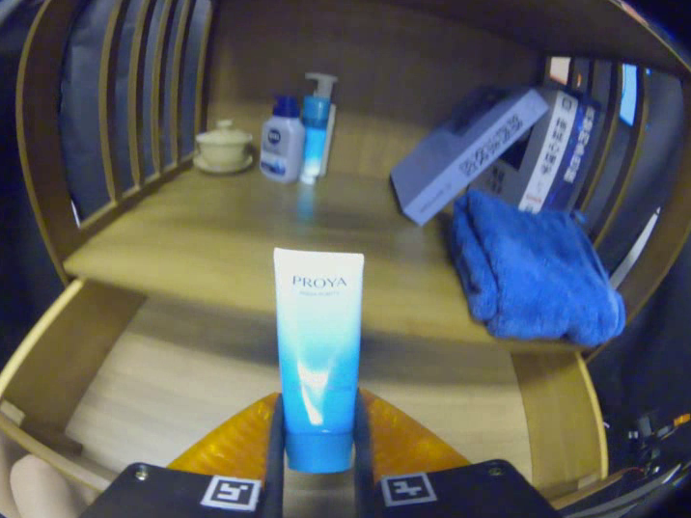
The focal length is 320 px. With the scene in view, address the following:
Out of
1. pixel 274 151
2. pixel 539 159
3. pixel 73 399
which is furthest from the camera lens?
pixel 274 151

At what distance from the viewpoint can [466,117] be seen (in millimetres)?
382

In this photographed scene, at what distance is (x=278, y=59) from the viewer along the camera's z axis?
0.39m

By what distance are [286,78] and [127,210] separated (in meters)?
0.33

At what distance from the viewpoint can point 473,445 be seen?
0.25 m

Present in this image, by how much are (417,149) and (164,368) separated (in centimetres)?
49.1

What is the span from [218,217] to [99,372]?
9.12 inches

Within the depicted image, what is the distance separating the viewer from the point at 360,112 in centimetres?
44.8

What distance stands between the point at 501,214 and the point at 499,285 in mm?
100

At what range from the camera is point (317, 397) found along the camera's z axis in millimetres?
118

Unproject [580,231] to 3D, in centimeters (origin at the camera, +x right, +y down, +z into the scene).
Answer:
(26.6, -4.1, 28.3)

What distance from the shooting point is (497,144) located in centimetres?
31.3

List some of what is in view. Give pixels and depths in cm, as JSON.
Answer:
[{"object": "wooden countertop", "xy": [207, 247], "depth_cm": 26.7}, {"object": "white bottle", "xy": [283, 143], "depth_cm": 39.2}, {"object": "pump bottle", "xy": [317, 126], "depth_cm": 40.3}, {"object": "pulled-out wooden drawer", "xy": [178, 382], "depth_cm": 25.3}, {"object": "folded blue towel", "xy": [530, 276], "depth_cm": 22.1}, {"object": "small lidded pot", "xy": [224, 146], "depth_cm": 38.9}]

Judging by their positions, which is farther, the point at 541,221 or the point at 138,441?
the point at 541,221

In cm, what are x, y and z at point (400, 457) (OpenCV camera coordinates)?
(1.9, 7.0, 7.8)

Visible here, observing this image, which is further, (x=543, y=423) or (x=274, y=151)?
(x=274, y=151)

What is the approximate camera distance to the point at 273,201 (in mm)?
366

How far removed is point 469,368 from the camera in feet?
1.11
